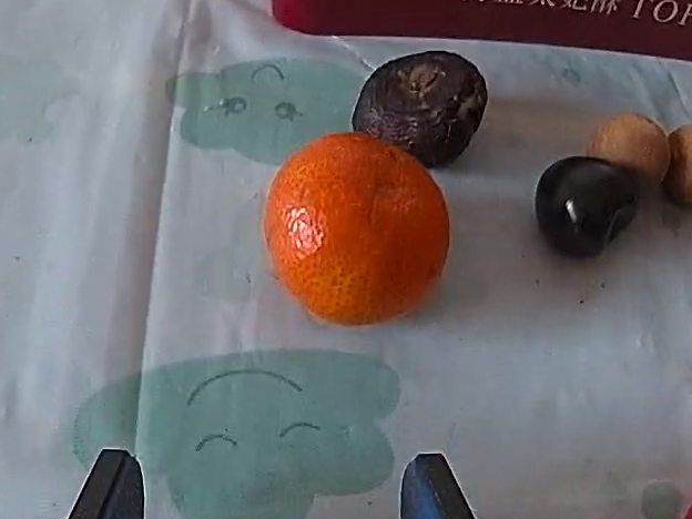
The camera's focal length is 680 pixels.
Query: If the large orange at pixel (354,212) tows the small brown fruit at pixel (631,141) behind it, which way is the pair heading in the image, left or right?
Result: left
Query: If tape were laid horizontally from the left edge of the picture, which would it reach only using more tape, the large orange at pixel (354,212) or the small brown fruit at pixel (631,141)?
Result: the small brown fruit
